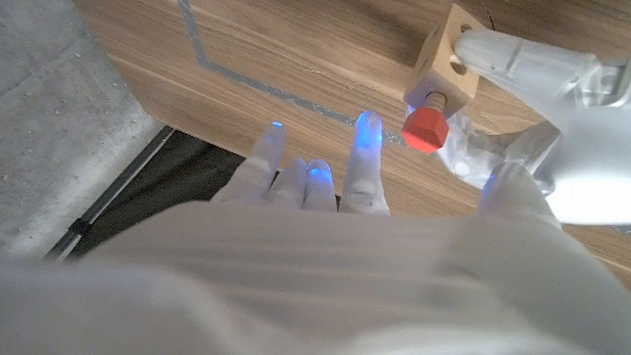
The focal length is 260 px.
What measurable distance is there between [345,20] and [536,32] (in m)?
0.19

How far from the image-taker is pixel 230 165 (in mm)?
672

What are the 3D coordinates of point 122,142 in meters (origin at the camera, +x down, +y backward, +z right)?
(-0.078, -0.684, -0.461)

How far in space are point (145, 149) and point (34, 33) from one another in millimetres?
268

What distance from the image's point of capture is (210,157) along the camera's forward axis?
68.0cm

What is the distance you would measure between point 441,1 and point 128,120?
714mm

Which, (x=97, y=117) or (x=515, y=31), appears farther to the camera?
(x=97, y=117)

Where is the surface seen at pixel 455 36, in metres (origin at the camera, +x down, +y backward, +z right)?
(-0.079, -0.150, 0.086)

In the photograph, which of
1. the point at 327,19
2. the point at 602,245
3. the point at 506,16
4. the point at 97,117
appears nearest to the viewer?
the point at 506,16

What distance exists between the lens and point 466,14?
15.6cm

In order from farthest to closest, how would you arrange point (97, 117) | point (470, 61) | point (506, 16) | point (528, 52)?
point (97, 117), point (506, 16), point (470, 61), point (528, 52)

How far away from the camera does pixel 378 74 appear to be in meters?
0.34

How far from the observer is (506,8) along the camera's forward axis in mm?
226

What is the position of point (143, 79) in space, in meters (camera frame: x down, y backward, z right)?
(-0.183, -0.566, -0.342)

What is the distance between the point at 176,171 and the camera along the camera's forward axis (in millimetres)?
662

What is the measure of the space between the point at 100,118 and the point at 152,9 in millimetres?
320

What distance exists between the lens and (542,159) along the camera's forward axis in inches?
5.19

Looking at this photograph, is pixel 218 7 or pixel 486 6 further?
pixel 218 7

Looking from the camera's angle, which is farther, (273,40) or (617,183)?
(273,40)

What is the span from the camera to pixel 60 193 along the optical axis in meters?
0.60

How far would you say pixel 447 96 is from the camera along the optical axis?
14.9 centimetres

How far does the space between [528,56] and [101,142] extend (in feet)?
2.54

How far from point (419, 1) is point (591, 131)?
0.668 ft
